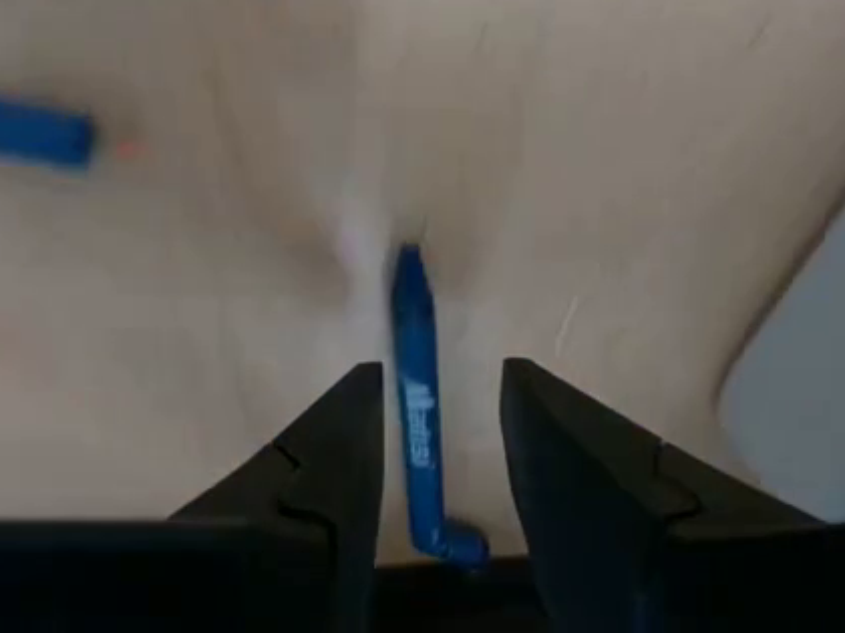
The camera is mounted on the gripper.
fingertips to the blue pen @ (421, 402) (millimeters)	19
